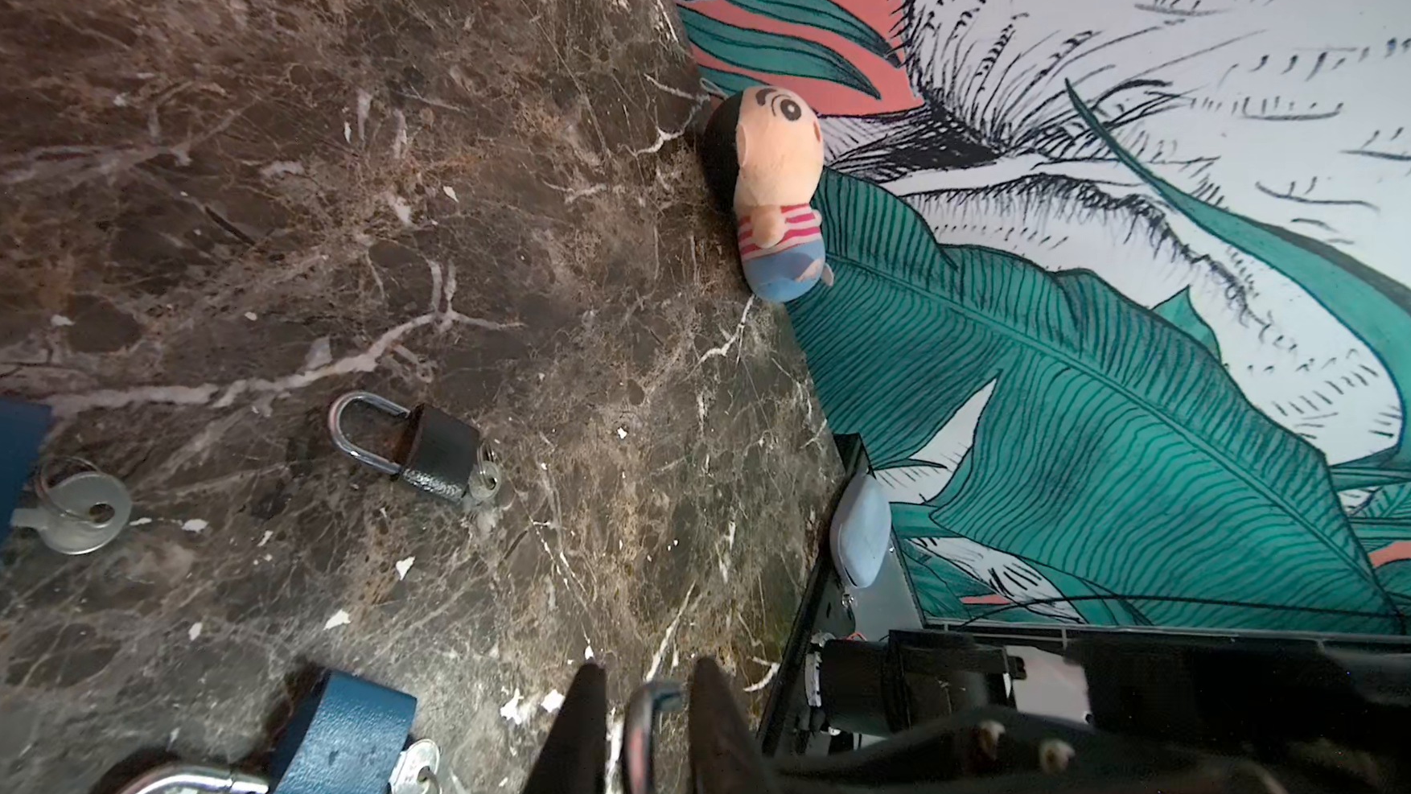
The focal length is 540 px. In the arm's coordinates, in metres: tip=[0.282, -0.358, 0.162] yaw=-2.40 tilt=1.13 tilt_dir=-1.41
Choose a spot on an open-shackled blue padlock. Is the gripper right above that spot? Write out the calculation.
Open-shackled blue padlock: pixel (347, 763)
Where the gripper would land: (297, 659)
Gap right in the image ~ 0.016 m
Gap up in the image ~ -0.028 m
Image right, in the arm's axes = (cos(yaw), sin(yaw)) = (cos(-2.40), sin(-2.40)) = (-0.737, -0.675)
Image up, in the arm's axes = (-sin(yaw), cos(yaw)) = (0.675, -0.737)
Move = gap right * image right + gap up * image up = 0.016 * (-0.737, -0.675) + (-0.028) * (0.675, -0.737) = (-0.031, 0.010) m
Target = tip + move = (0.282, -0.358) + (-0.031, 0.010) = (0.251, -0.348) m
Distance to move = sqrt((-0.031)**2 + 0.010**2) = 0.033 m
Lined up (within 0.02 m)? 0.033 >= 0.02, so no
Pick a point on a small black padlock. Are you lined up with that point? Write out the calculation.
Small black padlock: pixel (438, 461)
Where the gripper would land: (297, 659)
Gap right in the image ~ 0.033 m
Gap up in the image ~ 0.067 m
Image right, in the arm's axes = (cos(yaw), sin(yaw)) = (cos(-2.40), sin(-2.40)) = (-0.737, -0.675)
Image up, in the arm's axes = (-sin(yaw), cos(yaw)) = (0.675, -0.737)
Move = gap right * image right + gap up * image up = 0.033 * (-0.737, -0.675) + 0.067 * (0.675, -0.737) = (0.021, -0.072) m
Target = tip + move = (0.282, -0.358) + (0.021, -0.072) = (0.303, -0.430) m
Distance to move = sqrt(0.021**2 + (-0.072)**2) = 0.075 m
Lined up (within 0.02 m)? 0.075 >= 0.02, so no
